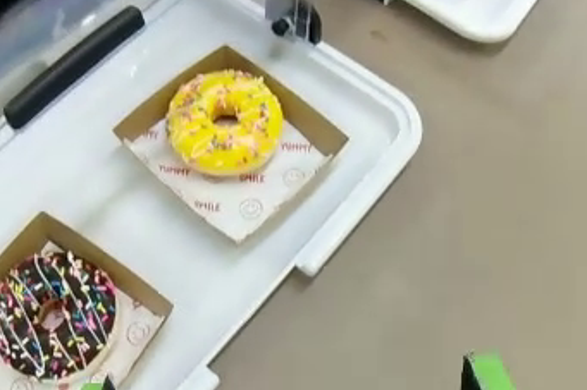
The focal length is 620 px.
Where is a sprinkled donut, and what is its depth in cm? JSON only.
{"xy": [52, 313], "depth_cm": 40.2}
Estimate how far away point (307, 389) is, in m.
0.43
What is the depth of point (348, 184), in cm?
49.2
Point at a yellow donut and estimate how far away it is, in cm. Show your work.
Location: (224, 119)
Opposite edges: (167, 123), (283, 123)
Span in the image = 283 - 167 = 116 px
Actual span: about 9.1 cm
Distance from the camera = focal length * actual span / span in the image = 620 * 9.1 / 116 = 48.6 cm
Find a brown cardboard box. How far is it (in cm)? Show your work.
Location: (217, 200)
Opposite edges: (170, 80), (297, 199)
Span in the image = sqrt((297 - 170)^2 + (199 - 80)^2) = 174 px
Actual span: about 14.3 cm
Distance from the camera = focal length * actual span / span in the image = 620 * 14.3 / 174 = 51.0 cm
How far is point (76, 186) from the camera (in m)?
0.49
